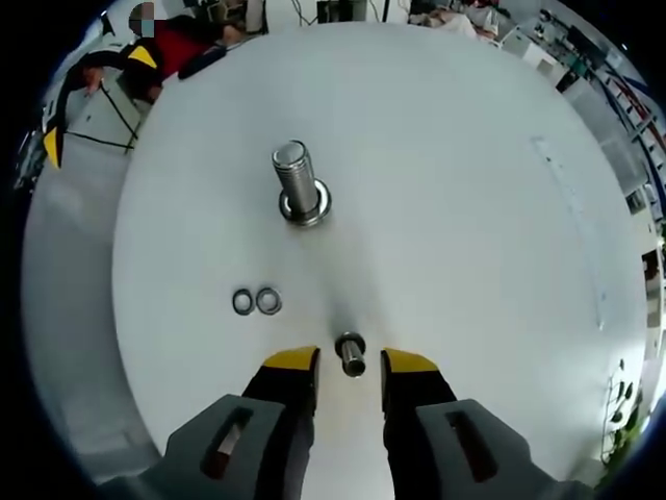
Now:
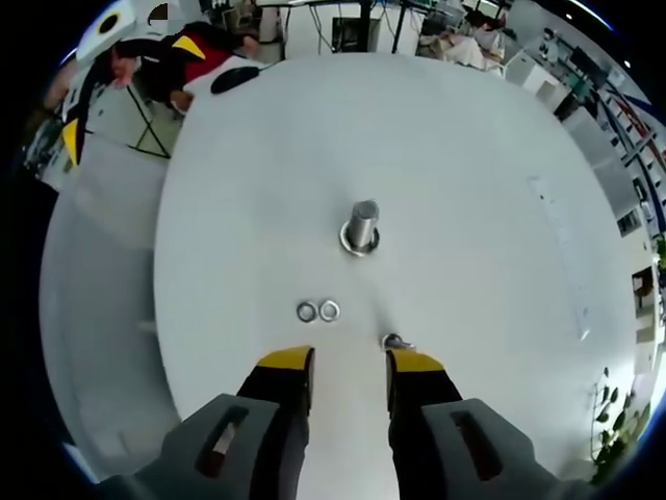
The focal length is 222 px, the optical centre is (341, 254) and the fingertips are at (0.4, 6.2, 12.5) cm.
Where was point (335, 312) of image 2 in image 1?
[276, 301]
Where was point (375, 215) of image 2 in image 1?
[299, 158]
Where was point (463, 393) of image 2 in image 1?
[457, 394]
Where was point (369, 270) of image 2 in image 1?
[323, 245]
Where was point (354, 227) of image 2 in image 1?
[287, 186]
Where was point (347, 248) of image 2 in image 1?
[288, 217]
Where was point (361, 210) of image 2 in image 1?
[279, 157]
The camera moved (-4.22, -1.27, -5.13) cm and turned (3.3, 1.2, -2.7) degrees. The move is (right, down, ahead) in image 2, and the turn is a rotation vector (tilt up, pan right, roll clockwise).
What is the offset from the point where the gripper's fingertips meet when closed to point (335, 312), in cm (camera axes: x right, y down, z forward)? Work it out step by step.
Match in image 1: (276, 301)
Lens distortion: small
Without the rotation = (276, 301) rotated by (-3.3, -1.2, 2.7) degrees = (267, 312)
Parallax in x = 267 − 335 = -68 px
Pixels from centre = 267 − 341 = -74 px
Depth = (focal length × move right − pixels from centre × move ahead) ÷ parallax = (222 × (-4.22) − (-74) × (-5.13)) ÷ (-68) = (-936.84 − 379.62) ÷ (-68) = -1316.46 ÷ (-68) = 19.4 cm
Right of the camera = (x − centre x) × depth ÷ focal length = (335 − 341) × 19.4 ÷ 222 = -0.5 cm
Down from the camera = (y − centre y) × depth ÷ focal length = (312 − 254) × 19.4 ÷ 222 = 5.1 cm
Offset = (right, down, depth) − fingertips = (-0.5, 5.1, 19.4) − (0.4, 6.2, 12.5) = (-0.9, -1.1, 6.9) cm
Between the fingers? no
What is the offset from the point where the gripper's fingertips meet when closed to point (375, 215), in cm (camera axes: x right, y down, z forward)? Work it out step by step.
Match in image 1: (299, 158)
Lens distortion: small
Without the rotation = (299, 158) rotated by (-3.3, -1.2, 2.7) degrees = (299, 171)
Parallax in x = 299 − 375 = -76 px
Pixels from centre = 299 − 341 = -42 px
Depth = (focal length × move right − pixels from centre × move ahead) ÷ parallax = (222 × (-4.22) − (-42) × (-5.13)) ÷ (-76) = (-936.84 − 215.46) ÷ (-76) = -1152.3 ÷ (-76) = 15.2 cm
Right of the camera ≈ 2.4 cm
Down from the camera ≈ -2.8 cm
Offset = (right, down, depth) − fingertips = (2.4, -2.8, 15.2) − (0.4, 6.2, 12.5) = (2.0, -9.0, 2.7) cm
Between the fingers? no
